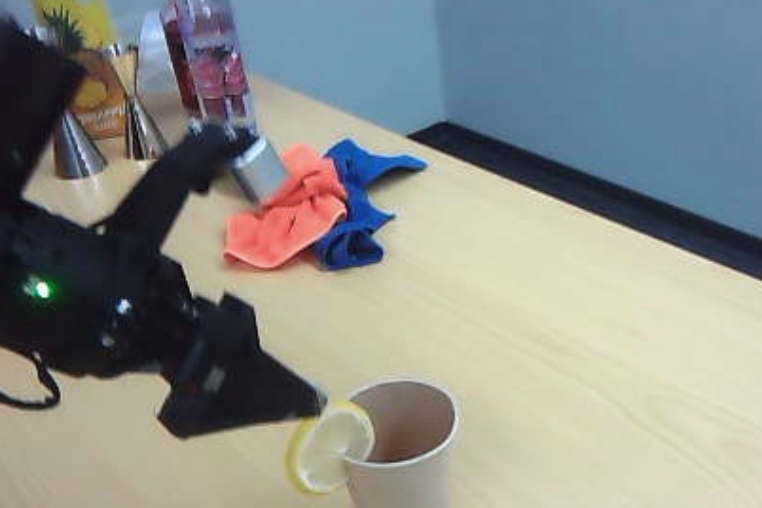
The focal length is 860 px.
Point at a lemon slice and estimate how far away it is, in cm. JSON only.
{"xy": [340, 433], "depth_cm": 47.6}
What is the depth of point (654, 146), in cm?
225.1
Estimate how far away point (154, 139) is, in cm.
104.7
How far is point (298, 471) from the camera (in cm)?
45.6
